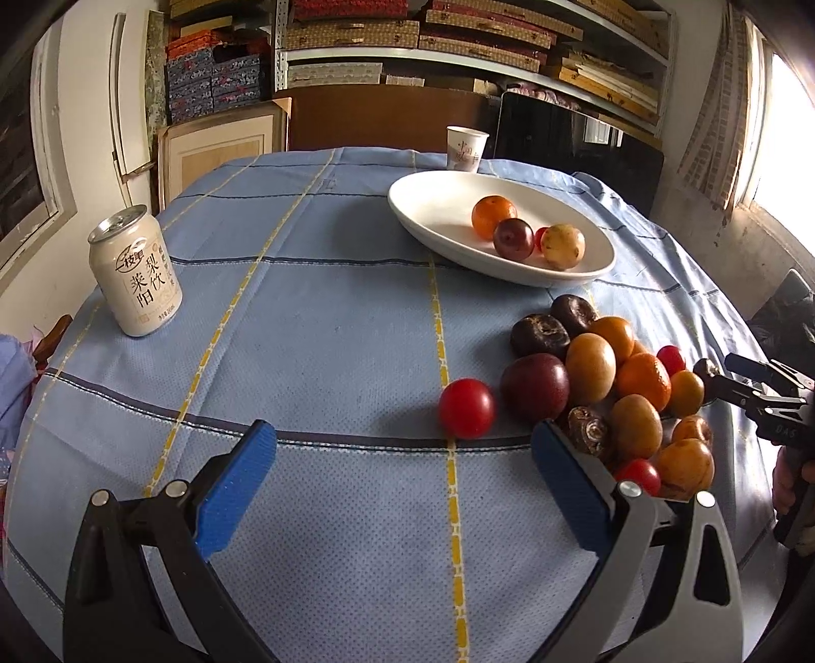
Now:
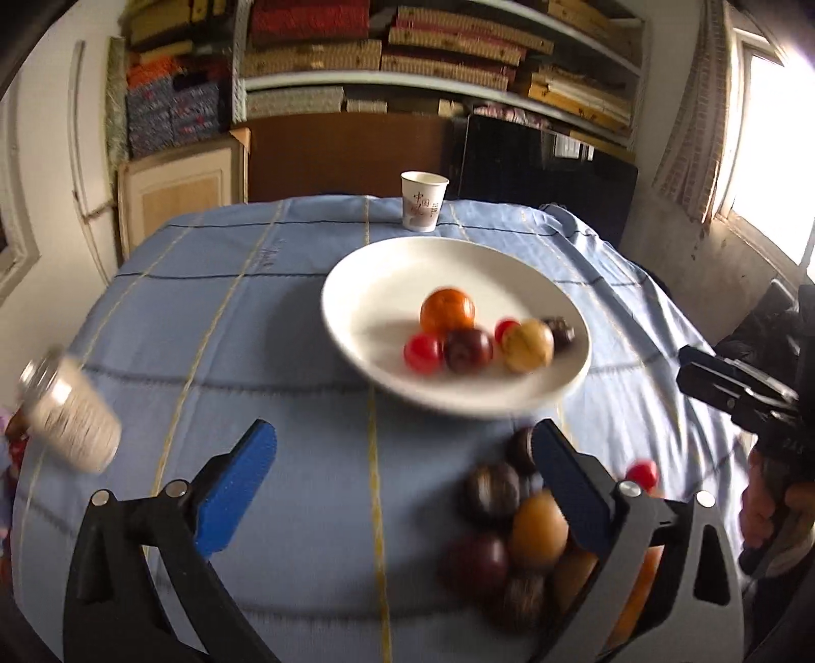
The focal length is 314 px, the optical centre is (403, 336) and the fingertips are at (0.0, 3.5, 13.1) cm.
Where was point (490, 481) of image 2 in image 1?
[541, 323]
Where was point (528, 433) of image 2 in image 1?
[569, 298]
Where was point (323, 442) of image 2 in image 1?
[389, 296]
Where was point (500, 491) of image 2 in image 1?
[552, 331]
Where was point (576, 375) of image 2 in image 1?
[605, 265]
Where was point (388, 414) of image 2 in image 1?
[447, 280]
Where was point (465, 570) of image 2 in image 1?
[528, 384]
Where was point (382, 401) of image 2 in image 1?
[441, 272]
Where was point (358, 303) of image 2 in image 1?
[417, 209]
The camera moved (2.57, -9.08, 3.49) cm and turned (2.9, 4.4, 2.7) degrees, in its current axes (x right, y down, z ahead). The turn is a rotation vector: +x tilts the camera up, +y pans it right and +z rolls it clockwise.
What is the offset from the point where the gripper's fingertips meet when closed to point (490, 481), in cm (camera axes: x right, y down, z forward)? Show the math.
Match in image 1: (541, 323)
Lens distortion: too large to triangulate
Depth: about 17.3 cm
Right of the camera: about 5.4 cm
Down from the camera: about 8.9 cm
Offset = (right, down, depth) - fingertips = (5.4, 8.9, 17.3) - (0.0, 3.5, 13.1) = (5.4, 5.4, 4.2) cm
Between the fingers? no
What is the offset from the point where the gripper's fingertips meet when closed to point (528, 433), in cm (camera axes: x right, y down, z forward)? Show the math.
Match in image 1: (569, 298)
Lens distortion: too large to triangulate
Depth: about 19.8 cm
Right of the camera: about 8.7 cm
Down from the camera: about 6.7 cm
Offset = (right, down, depth) - fingertips = (8.7, 6.7, 19.8) - (0.0, 3.5, 13.1) = (8.7, 3.2, 6.7) cm
Between the fingers? no
